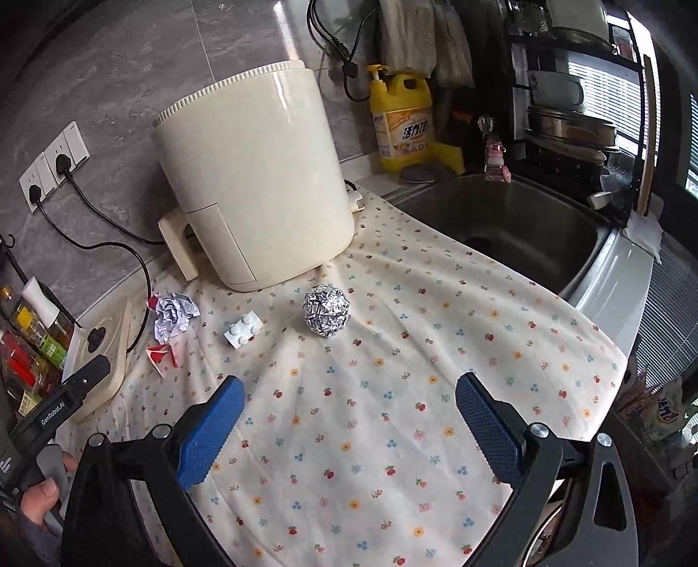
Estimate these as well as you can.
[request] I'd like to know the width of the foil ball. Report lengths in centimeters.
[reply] 4.4
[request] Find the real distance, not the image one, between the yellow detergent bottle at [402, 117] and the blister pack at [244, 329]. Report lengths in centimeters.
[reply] 48.0
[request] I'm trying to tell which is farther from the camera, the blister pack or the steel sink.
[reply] steel sink
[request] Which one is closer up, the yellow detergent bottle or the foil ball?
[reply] foil ball
